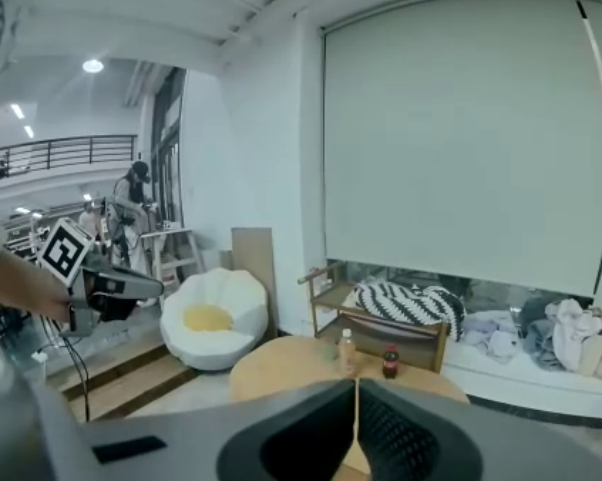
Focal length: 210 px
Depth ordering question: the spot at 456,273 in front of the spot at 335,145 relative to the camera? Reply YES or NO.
YES
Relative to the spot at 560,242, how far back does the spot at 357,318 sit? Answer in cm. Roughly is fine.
68
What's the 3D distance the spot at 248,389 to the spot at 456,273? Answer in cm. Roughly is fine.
118
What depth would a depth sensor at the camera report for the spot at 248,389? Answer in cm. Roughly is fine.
76
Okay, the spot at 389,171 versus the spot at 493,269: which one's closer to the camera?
spot at 493,269
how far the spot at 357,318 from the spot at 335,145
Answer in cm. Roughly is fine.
117
